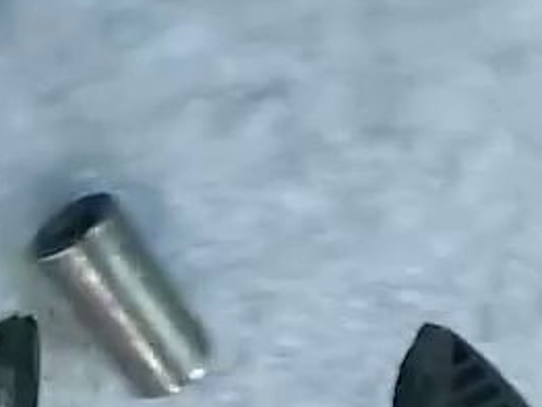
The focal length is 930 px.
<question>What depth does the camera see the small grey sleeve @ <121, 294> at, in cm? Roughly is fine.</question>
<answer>16cm</answer>
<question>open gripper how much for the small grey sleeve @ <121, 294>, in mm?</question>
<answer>18mm</answer>
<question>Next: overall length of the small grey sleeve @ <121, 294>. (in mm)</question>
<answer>40mm</answer>
